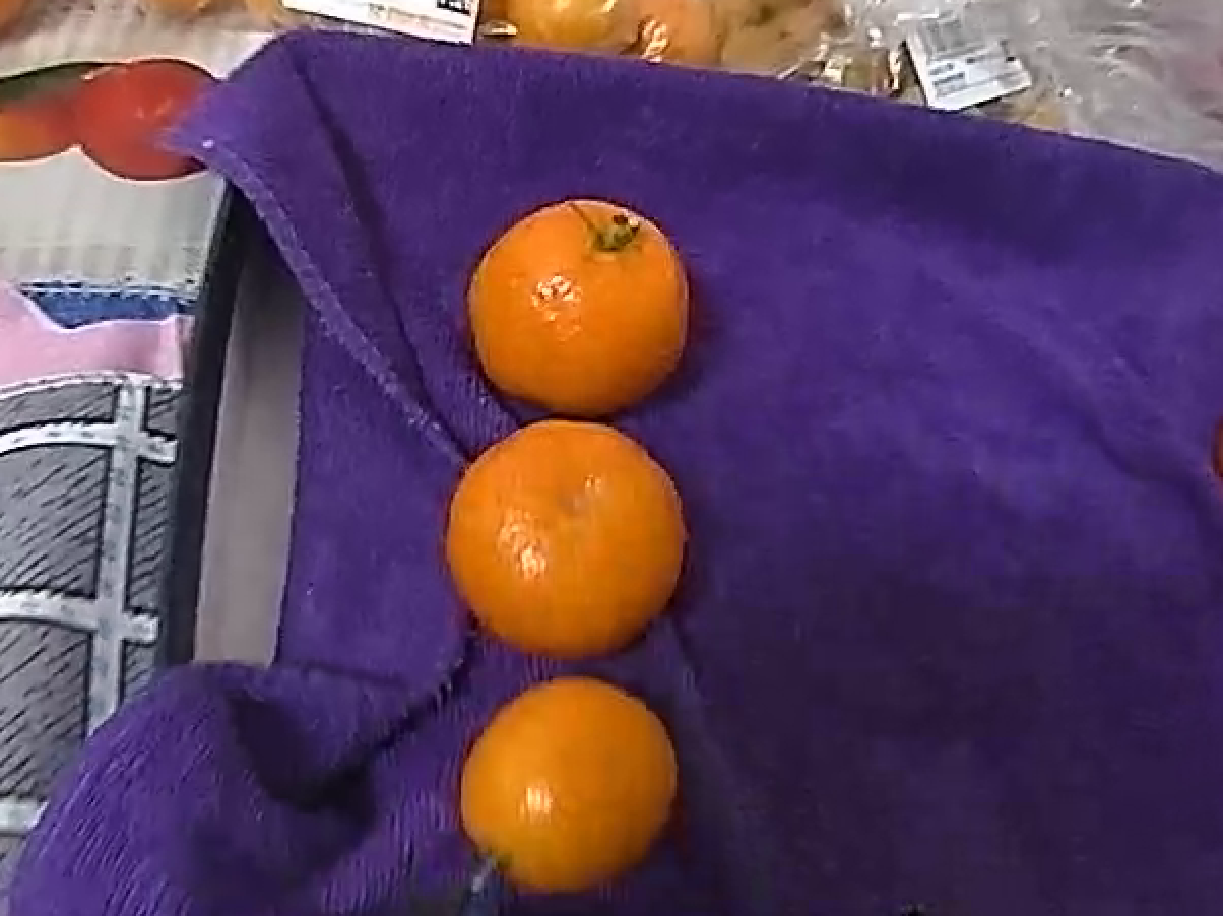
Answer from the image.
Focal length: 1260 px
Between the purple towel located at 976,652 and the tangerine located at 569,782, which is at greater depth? purple towel
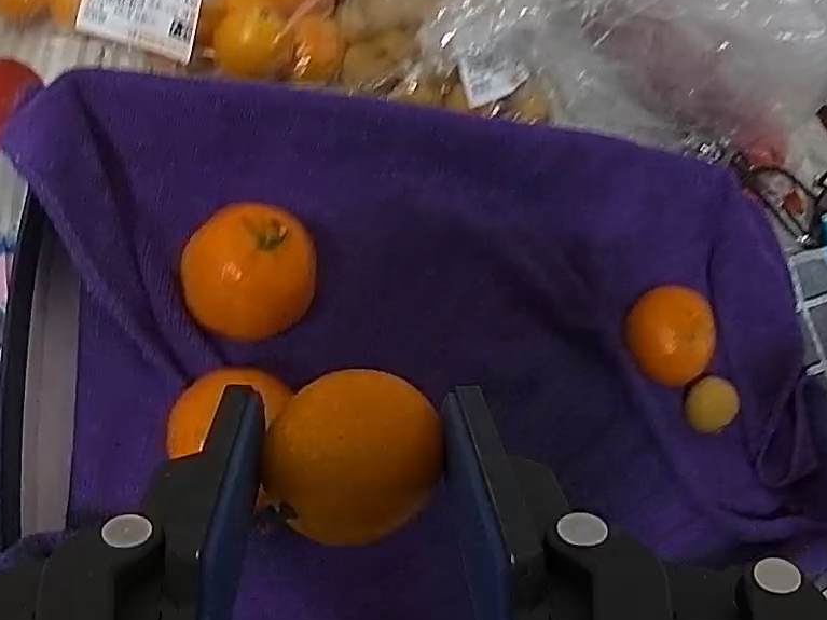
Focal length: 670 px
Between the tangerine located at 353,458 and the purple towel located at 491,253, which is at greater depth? purple towel
